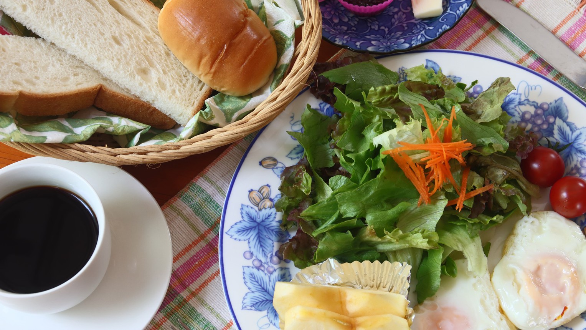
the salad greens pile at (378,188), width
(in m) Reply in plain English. Side to side, the width of the salad greens pile at (378,188) is about 0.168 m.
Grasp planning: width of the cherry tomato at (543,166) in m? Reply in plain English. Measured across, the cherry tomato at (543,166) comes to 0.026 m.
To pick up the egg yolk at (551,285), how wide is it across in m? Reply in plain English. In reality, the egg yolk at (551,285) is 0.037 m wide.
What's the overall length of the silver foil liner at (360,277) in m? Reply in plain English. Measured along its longest side, the silver foil liner at (360,277) is about 0.065 m.
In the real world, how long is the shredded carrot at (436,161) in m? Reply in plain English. The longest side of the shredded carrot at (436,161) is approximately 0.067 m.
